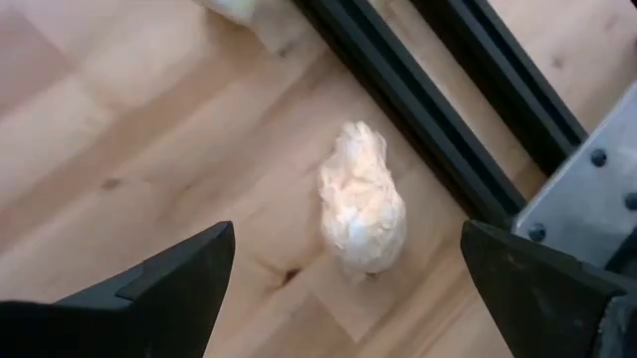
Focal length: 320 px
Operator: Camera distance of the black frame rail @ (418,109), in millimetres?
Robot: Its depth is about 164 mm.
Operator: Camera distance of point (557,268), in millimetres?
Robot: Its depth is about 71 mm.
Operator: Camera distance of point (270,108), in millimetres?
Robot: Its depth is about 163 mm.
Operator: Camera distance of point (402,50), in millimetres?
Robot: Its depth is about 165 mm.
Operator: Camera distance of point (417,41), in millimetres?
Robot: Its depth is about 180 mm.
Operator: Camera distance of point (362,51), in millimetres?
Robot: Its depth is about 161 mm.
